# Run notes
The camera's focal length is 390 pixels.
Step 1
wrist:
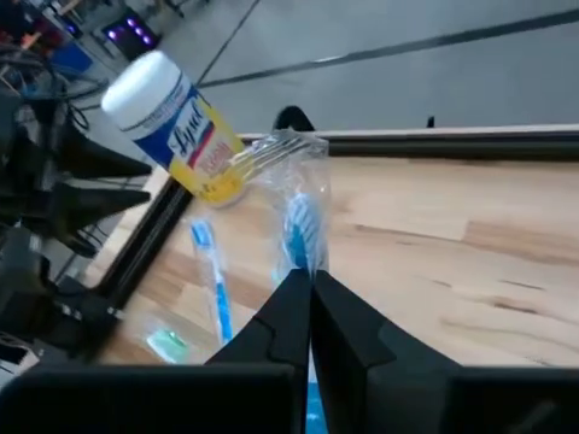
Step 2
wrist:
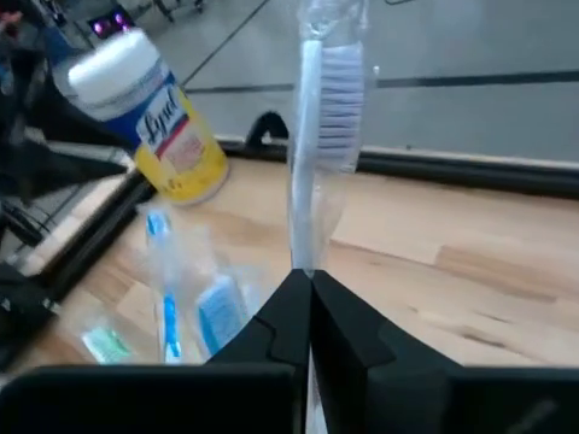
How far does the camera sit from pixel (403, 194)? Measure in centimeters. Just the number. 41.7
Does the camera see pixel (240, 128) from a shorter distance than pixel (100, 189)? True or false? false
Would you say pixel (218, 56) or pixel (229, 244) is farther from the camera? pixel (218, 56)
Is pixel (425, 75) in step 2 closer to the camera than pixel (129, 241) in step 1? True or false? false
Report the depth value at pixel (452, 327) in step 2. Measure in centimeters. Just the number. 30.9
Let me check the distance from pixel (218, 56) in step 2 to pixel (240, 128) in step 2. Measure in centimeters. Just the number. 143.6
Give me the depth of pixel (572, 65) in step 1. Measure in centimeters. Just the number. 150.8
